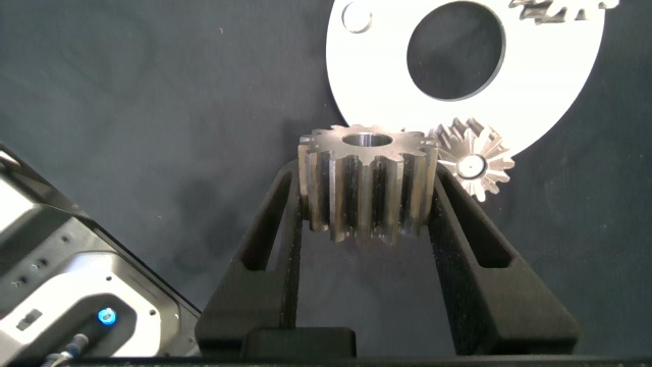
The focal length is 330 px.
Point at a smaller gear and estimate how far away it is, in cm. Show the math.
Pixel: (474, 152)
Edges: (446, 126), (502, 182)
Span in the image = sqrt((502 - 446)^2 + (182 - 126)^2) = 79 px
Physical span: about 4.2 cm
Distance from the camera = focal length * physical span / span in the image = 330 * 4.2 / 79 = 17.5 cm
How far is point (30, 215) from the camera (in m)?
0.333
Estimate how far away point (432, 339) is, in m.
0.269
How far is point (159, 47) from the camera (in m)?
0.201
